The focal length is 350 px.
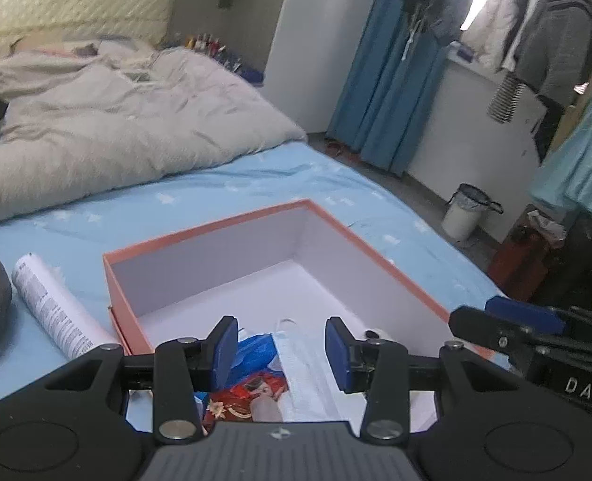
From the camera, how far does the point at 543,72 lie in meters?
0.75

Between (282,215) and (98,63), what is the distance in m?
0.87

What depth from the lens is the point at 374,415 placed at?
0.212ft

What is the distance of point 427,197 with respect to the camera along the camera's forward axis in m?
2.24

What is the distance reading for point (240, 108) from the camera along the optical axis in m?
0.95

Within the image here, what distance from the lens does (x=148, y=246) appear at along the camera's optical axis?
365mm

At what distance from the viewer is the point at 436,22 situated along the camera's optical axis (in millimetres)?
1072

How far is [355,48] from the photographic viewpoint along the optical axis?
207.3cm

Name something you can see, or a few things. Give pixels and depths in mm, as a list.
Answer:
- blue bag (257, 350): 377 mm
- rumpled grey duvet (104, 122): 574 mm
- white face mask (306, 370): 362 mm
- white tube (52, 309): 324 mm
- red printed packet (255, 389): 359 mm
- open orange box (208, 239): 424 mm

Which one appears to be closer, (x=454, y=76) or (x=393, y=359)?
(x=393, y=359)

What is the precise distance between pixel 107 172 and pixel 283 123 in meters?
0.57

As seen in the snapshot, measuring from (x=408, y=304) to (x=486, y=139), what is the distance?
6.219 feet

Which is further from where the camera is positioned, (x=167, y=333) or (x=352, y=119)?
(x=352, y=119)

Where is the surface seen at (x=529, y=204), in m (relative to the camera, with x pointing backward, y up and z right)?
(-1.671, 0.204, 1.328)

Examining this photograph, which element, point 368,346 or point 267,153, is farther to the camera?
point 267,153

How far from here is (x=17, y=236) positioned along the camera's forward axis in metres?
0.43

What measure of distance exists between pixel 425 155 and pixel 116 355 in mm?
2396

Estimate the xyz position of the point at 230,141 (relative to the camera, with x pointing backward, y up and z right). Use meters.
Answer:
(-0.776, 0.228, -0.150)
